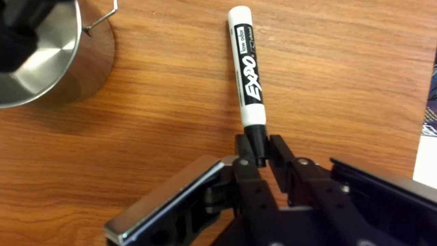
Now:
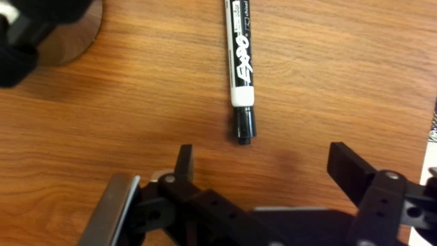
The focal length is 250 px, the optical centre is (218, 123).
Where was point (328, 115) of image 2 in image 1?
[326, 140]
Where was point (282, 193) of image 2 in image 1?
hidden
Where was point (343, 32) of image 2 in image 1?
[339, 64]
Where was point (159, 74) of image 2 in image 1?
[169, 107]
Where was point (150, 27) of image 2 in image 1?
[159, 64]
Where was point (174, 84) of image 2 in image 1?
[184, 116]
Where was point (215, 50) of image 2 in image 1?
[221, 83]
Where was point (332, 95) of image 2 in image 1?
[329, 121]
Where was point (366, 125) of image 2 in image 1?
[360, 148]
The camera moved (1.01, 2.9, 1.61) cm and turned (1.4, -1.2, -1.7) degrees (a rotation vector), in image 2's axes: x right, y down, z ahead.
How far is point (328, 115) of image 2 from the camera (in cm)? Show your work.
In image 1: (326, 140)
Lens distortion: small
With the camera's turn undone = (326, 140) rotated by (-1.4, 1.2, 1.7) degrees = (332, 150)
Shift in y = 150 - 115 = 35 px
Pixels from centre = 150 - 123 = 27 px
Depth = (focal length * move down - pixels from centre * move ahead) / shift = (250 * 2.9 - 27 * 1.61) / 35 = (725 - 43.47) / 35 = 681.53 / 35 = 19.5 cm
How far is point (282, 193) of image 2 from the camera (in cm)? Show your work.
In image 1: hidden, so can't triangulate
Depth: about 20.4 cm
